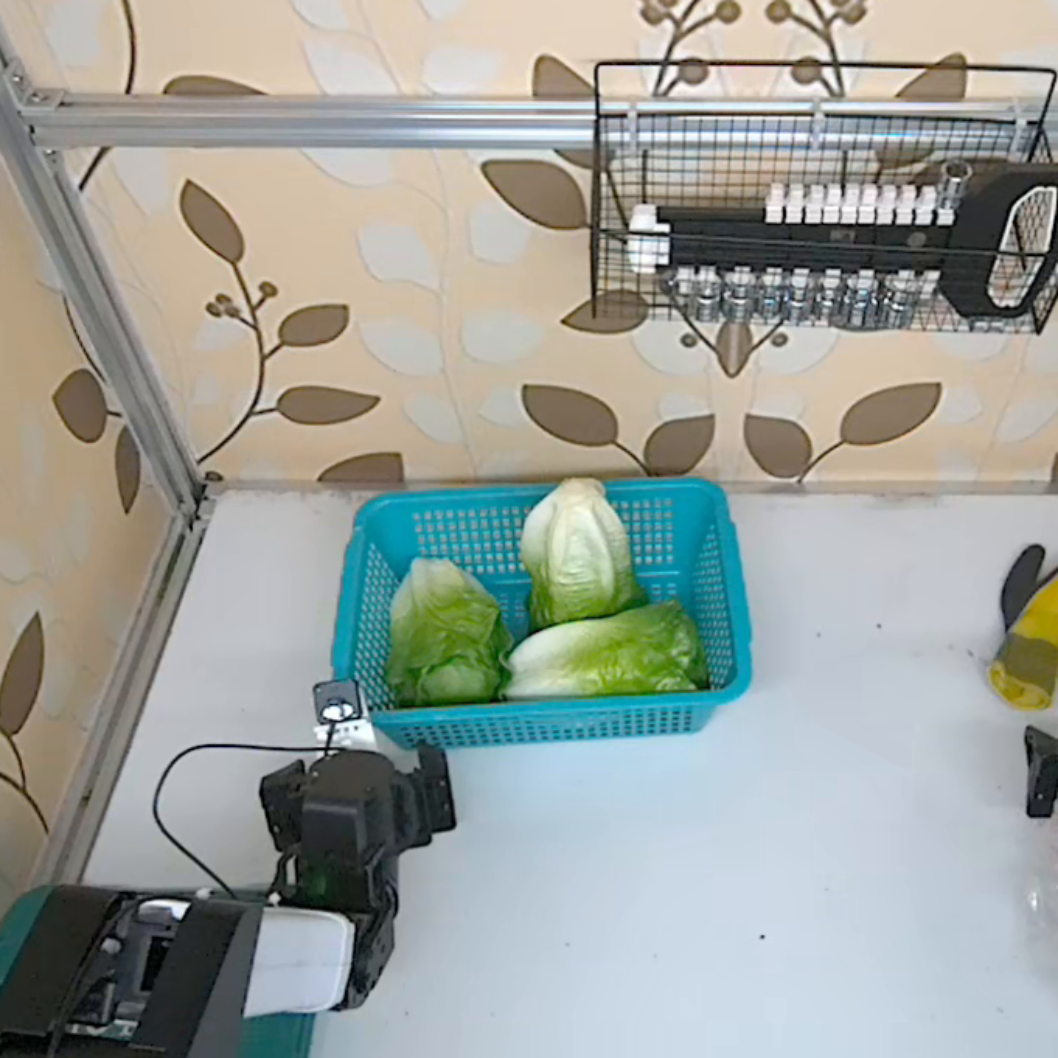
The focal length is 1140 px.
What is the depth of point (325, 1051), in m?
0.868
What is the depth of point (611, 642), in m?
0.973
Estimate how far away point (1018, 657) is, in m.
1.061
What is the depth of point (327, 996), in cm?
66.3
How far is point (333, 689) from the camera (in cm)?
83.2
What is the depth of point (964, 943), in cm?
90.9
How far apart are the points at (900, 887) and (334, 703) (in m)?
0.468
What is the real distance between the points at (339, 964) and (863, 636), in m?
0.607
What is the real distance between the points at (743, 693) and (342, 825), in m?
0.361
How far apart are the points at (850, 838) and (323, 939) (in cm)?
45.5
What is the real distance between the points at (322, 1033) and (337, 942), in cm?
24.4
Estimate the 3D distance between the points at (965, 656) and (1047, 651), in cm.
7.5
